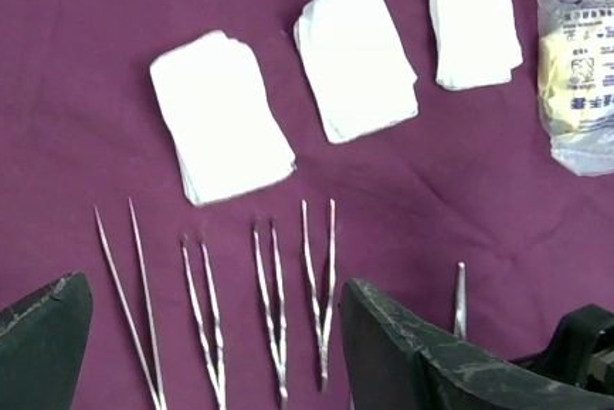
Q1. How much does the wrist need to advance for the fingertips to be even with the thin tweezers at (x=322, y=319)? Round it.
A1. 0.07 metres.

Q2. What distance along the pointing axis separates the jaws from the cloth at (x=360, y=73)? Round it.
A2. 0.16 metres.

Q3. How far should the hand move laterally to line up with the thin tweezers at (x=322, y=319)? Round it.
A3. Right: 0.05 metres.

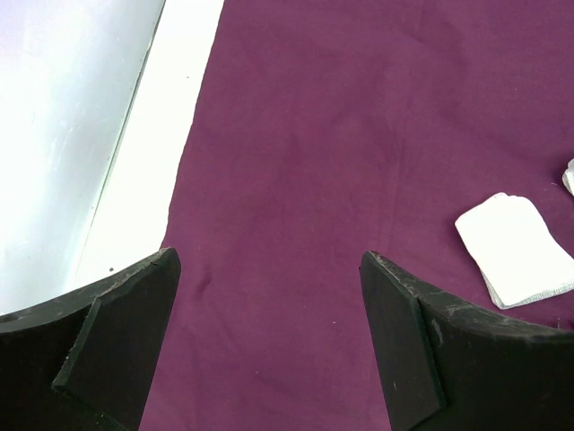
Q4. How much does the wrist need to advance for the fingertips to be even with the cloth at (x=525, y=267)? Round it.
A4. 0.04 metres.

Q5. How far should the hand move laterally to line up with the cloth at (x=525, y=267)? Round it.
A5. Right: 0.17 metres.

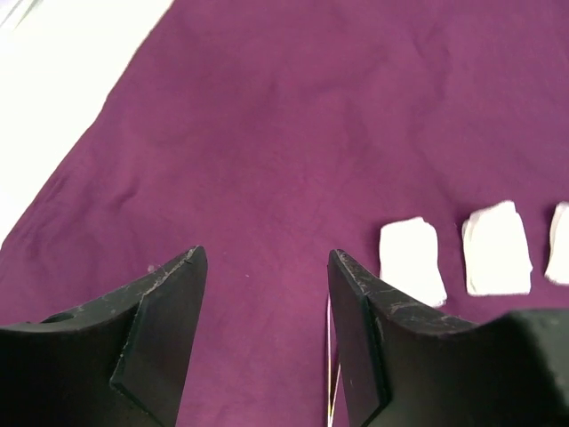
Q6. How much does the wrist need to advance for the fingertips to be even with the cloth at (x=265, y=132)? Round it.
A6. 0.15 metres.

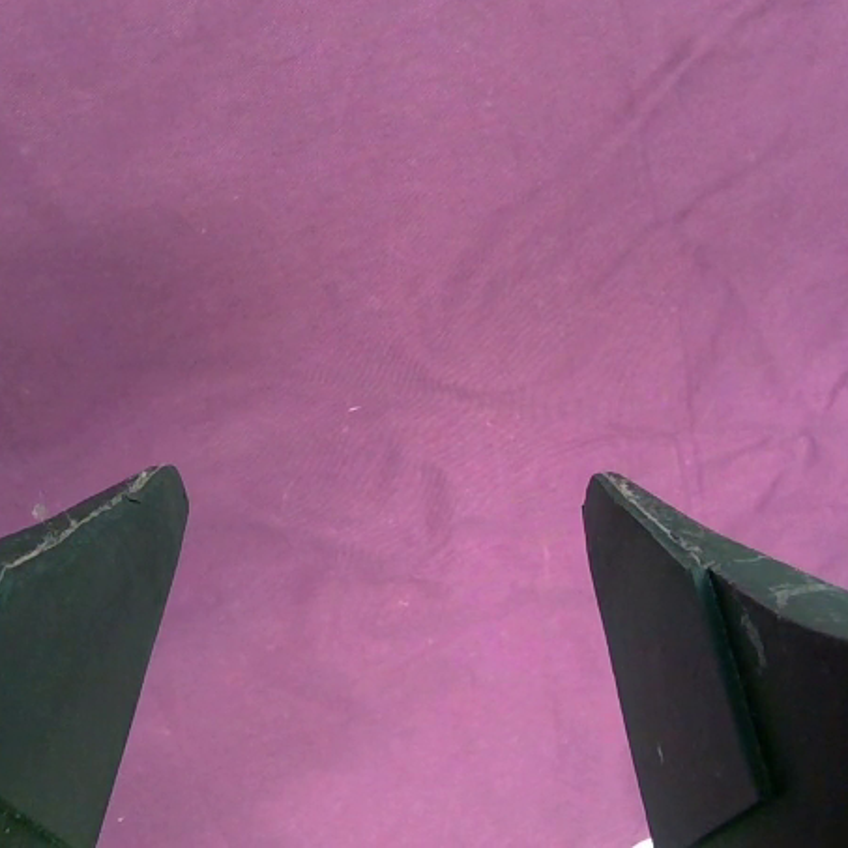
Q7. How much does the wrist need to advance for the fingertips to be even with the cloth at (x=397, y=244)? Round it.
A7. 0.12 metres.

